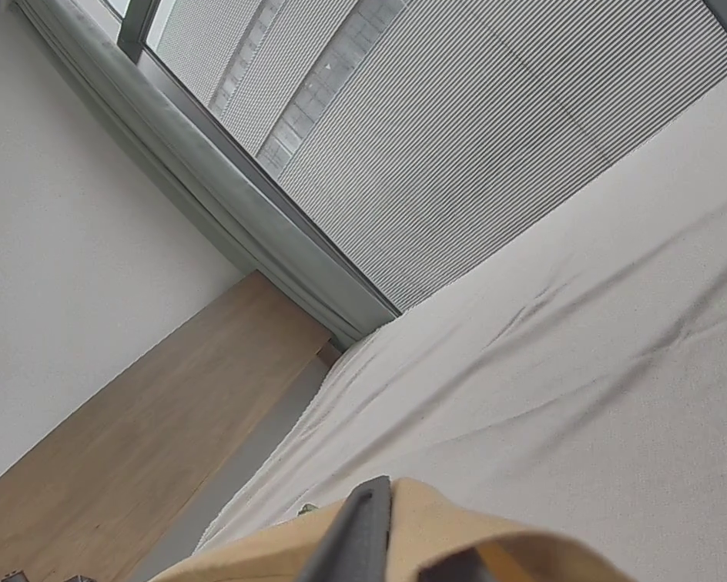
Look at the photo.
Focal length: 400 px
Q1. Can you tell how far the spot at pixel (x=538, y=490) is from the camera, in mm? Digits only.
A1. 305

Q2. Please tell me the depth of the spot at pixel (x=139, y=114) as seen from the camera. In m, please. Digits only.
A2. 1.317

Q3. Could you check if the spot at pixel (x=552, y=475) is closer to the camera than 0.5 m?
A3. yep

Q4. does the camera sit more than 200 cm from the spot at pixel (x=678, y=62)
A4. nope

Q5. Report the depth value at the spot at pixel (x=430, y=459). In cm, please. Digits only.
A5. 48.7

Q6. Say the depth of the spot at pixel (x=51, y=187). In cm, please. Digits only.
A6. 123.3

